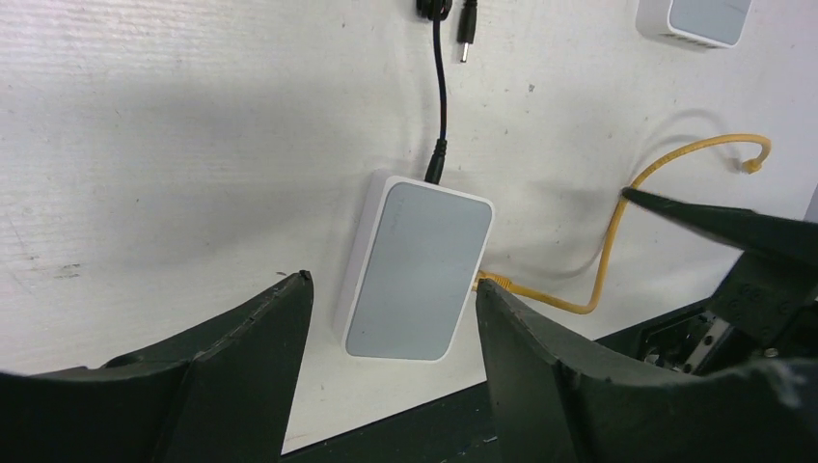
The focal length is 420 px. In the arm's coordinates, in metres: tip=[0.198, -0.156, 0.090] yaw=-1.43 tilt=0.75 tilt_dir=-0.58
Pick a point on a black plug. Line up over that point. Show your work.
Black plug: at (467, 29)
Where the gripper would land: (315, 222)
Gap right in the image ≈ 0.087 m
Gap up in the image ≈ 0.095 m
Image right, in the arm's axes = (cos(yaw), sin(yaw)) = (cos(-1.43), sin(-1.43)) = (0.140, -0.990)
Image up, in the arm's axes = (-sin(yaw), cos(yaw)) = (0.990, 0.140)
Move = gap right × image right + gap up × image up = 0.087 × (0.140, -0.990) + 0.095 × (0.990, 0.140) = (0.106, -0.073) m
New position = tip + move = (0.198, -0.156) + (0.106, -0.073) = (0.304, -0.229) m
Distance to move = √(0.106² + (-0.073)²) = 0.129 m
Lined up to begin with (within 0.02 m)? 0.129 ≥ 0.02, so no
